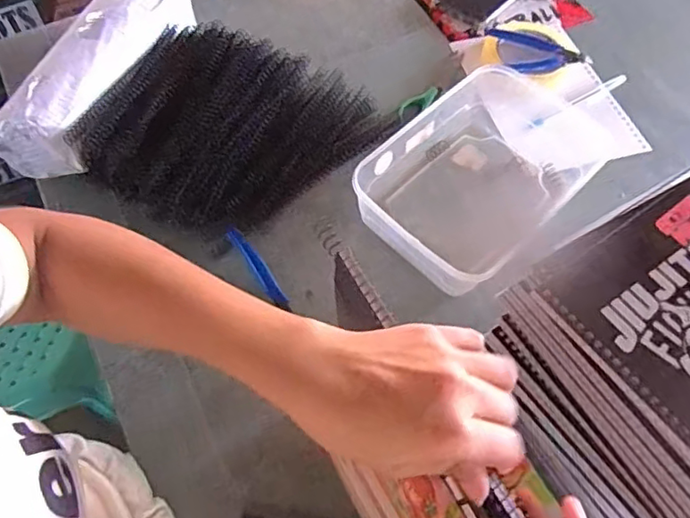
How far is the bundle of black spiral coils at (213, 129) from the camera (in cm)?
60.2
